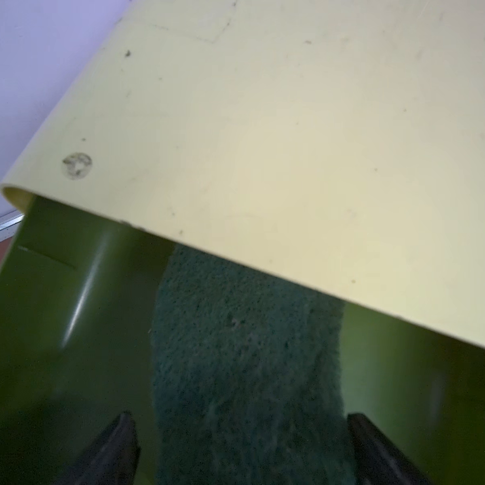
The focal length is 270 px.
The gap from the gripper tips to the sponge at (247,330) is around 1.1 in.
